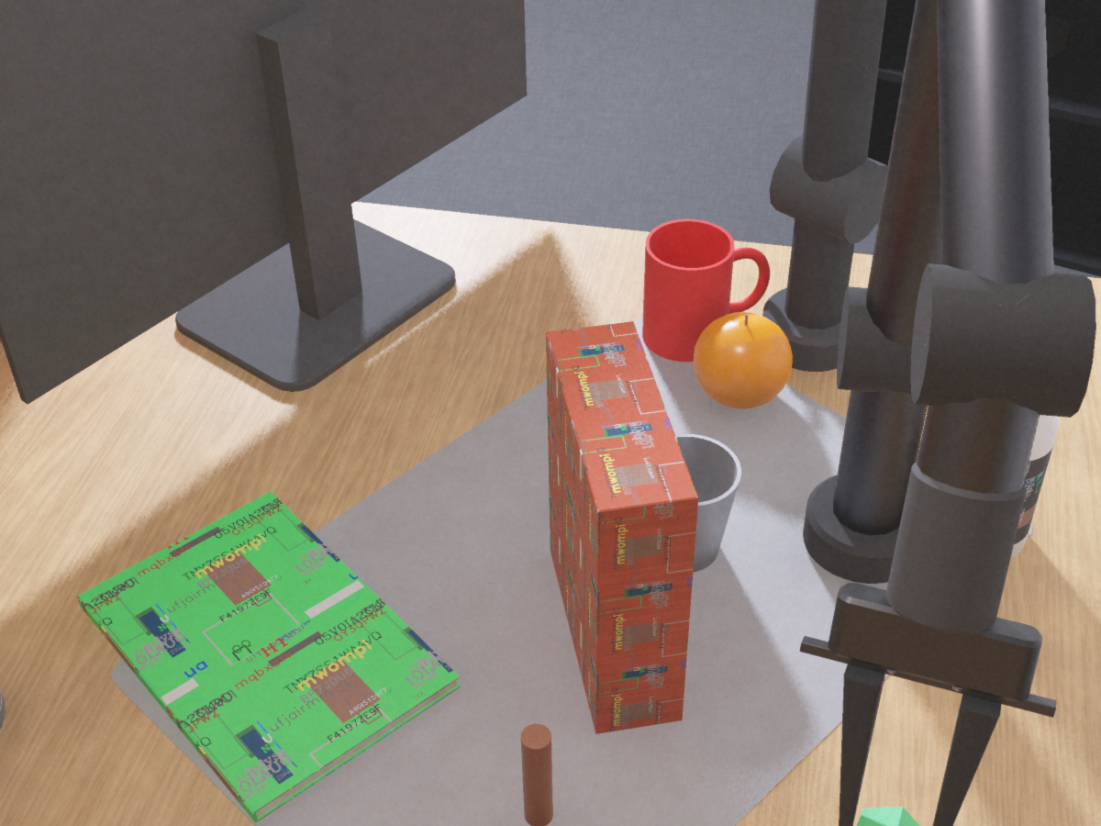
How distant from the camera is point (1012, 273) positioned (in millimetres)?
692

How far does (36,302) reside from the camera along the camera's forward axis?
107.9 cm

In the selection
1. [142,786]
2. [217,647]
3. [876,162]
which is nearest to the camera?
[142,786]

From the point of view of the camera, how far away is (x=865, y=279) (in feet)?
4.449

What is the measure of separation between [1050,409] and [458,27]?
79.3 cm

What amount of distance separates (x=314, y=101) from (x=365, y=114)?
100 mm

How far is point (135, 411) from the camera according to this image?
1230mm

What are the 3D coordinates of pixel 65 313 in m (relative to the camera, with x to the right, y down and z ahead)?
(-0.367, -0.075, 1.105)

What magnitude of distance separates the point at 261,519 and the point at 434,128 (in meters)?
0.441

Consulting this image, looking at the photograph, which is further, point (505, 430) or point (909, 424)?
point (505, 430)

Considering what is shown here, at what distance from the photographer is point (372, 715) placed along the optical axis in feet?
3.199

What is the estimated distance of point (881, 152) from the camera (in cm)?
298.5

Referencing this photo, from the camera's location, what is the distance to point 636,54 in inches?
131.90

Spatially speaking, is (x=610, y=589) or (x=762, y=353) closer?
(x=610, y=589)

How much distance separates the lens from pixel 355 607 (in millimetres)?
1047

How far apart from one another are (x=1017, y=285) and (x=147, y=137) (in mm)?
680

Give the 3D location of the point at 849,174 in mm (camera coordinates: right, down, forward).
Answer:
(233, -186, 1142)
